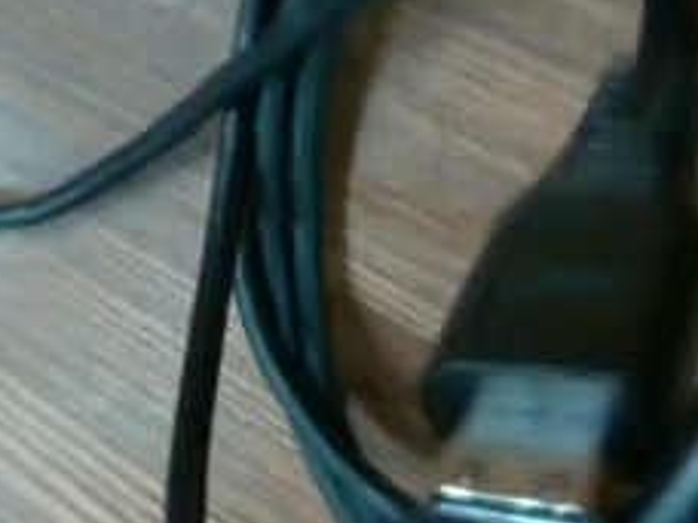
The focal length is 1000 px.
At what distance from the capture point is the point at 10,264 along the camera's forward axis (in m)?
0.204

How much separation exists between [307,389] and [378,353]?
0.046 feet

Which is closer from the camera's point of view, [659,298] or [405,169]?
[659,298]

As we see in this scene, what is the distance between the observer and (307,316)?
0.583 feet

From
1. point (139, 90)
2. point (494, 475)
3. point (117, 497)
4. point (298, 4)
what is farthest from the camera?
point (117, 497)

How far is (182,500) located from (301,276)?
56 mm

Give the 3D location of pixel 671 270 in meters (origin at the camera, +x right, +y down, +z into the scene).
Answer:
(0.039, 0.001, 0.136)

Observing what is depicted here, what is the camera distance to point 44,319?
205mm

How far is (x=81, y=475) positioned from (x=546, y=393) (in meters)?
0.123

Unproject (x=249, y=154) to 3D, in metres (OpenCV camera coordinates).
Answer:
(-0.017, -0.018, 0.170)

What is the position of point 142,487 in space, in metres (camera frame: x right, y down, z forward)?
(-0.044, 0.048, 0.210)

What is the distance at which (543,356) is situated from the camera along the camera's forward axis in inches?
5.17

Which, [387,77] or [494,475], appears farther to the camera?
[387,77]

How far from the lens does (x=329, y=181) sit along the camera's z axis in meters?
0.173

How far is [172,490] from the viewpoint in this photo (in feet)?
0.648

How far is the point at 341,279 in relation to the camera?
6.99 inches

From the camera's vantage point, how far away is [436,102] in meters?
0.162

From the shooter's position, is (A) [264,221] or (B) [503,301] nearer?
(B) [503,301]

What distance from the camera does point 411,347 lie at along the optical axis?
0.580 feet

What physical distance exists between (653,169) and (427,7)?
4.1cm

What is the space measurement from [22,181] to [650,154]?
11.8 cm

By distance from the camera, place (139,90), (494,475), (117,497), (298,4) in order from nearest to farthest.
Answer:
(494,475) → (298,4) → (139,90) → (117,497)

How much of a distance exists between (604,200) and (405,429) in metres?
0.061
